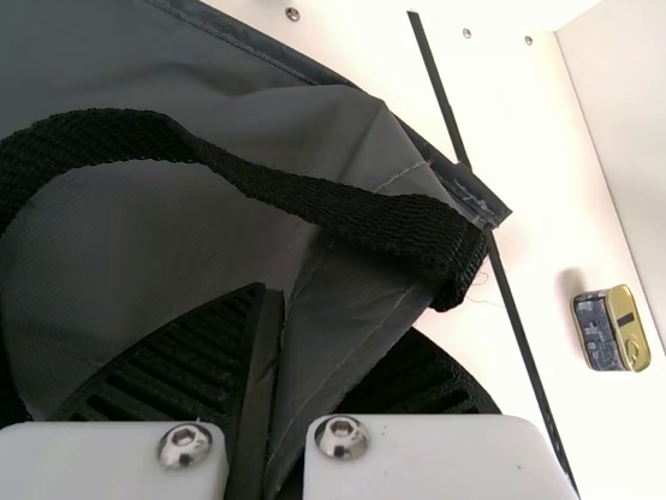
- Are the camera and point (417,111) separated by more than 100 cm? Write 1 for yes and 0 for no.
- 0
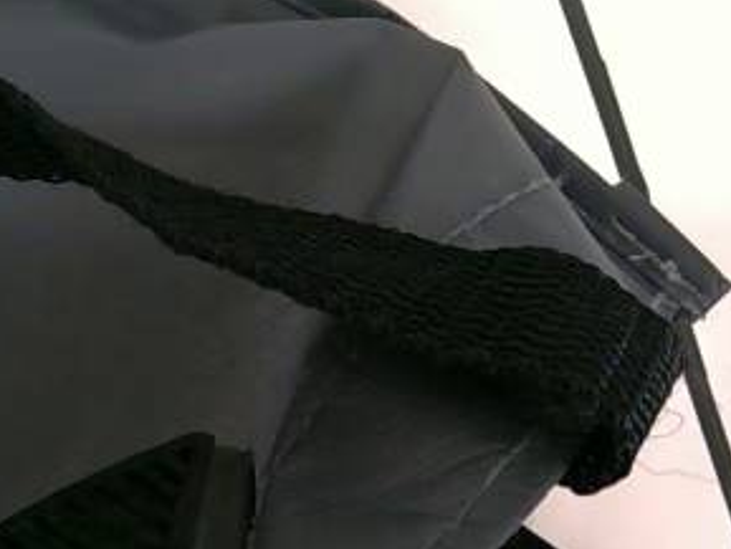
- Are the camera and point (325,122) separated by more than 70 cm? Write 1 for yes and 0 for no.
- 0
